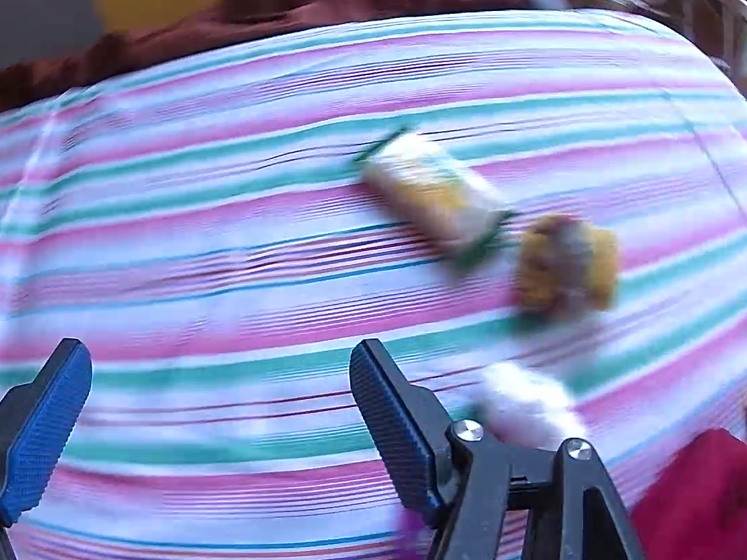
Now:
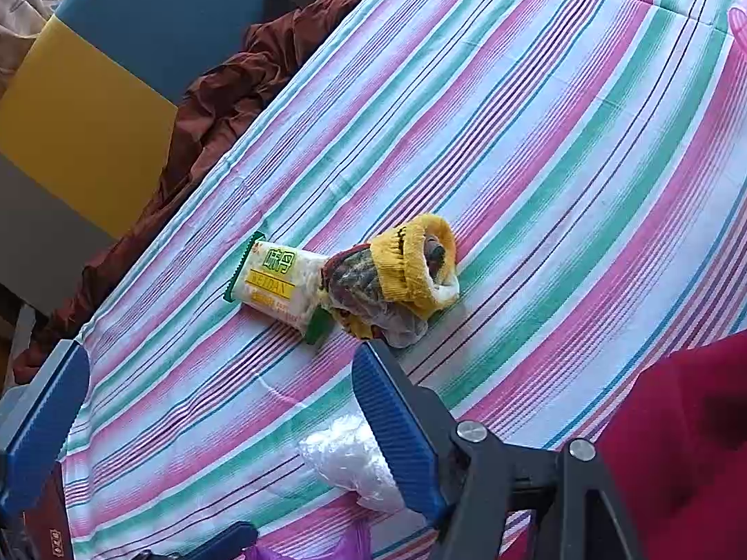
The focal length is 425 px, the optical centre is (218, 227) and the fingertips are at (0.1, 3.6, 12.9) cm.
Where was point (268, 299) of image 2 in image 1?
[426, 200]
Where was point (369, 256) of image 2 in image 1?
[587, 233]
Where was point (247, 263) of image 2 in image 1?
[393, 145]
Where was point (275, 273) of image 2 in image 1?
[444, 181]
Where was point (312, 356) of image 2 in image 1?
[451, 281]
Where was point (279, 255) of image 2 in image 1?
[447, 166]
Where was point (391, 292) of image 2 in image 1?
[596, 274]
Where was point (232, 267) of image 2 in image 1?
[350, 135]
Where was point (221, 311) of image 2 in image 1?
[323, 172]
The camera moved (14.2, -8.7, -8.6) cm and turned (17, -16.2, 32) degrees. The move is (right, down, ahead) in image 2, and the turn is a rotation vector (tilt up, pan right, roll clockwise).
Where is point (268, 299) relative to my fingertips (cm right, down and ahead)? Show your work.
Same point in image 1: (426, 200)
Lens distortion: significant, but it mostly cancels in the depth
With the camera's turn undone = (426, 200) rotated by (-17, 16.2, -32) degrees = (571, 165)
Parallax in x = 571 - 268 = 303 px
Pixels from centre = 571 - 218 = 353 px
Depth = (focal length * move right - pixels from centre * move ahead) / parallax = (425 * 14.2 - 353 * (-8.6)) / 303 = (6035 - (-3035.8)) / 303 = 9070.8 / 303 = 29.9 cm
Right of the camera = (x - centre x) * depth / focal length = (268 - 218) * 29.9 / 425 = 3.5 cm
Down from the camera = (y - centre y) * depth / focal length = (299 - 227) * 29.9 / 425 = 5.1 cm
Offset = (right, down, depth) - fingertips = (3.5, 5.1, 29.9) - (0.1, 3.6, 12.9) = (3.4, 1.5, 17.0) cm
If I closed now, would that point be between the fingertips? no
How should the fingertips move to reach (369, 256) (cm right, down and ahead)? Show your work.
Same point in image 1: (587, 233)
Lens distortion: too large to triangulate
Depth by eye ~ 19.9 cm
Right of the camera ~ 7.4 cm
Down from the camera ~ 1.4 cm
Offset = (right, down, depth) - fingertips = (7.4, 1.4, 19.9) - (0.1, 3.6, 12.9) = (7.3, -2.2, 7.0) cm
If I closed now, would that point be between the fingertips? no
